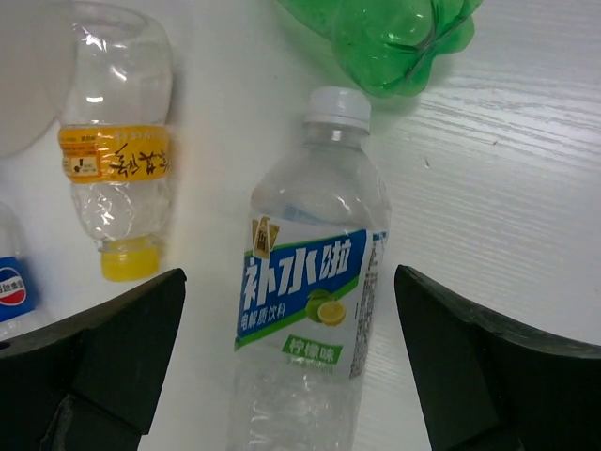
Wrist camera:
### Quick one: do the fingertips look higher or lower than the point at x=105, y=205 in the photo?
lower

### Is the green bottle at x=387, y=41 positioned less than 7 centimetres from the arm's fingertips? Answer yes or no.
no

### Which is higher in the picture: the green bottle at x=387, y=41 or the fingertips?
the green bottle at x=387, y=41

